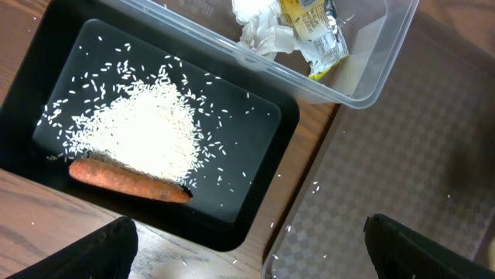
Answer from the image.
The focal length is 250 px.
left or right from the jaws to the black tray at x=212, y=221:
Left.
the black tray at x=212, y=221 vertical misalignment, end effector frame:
Down by 15.0 cm.
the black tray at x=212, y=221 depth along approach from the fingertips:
15.9 cm.
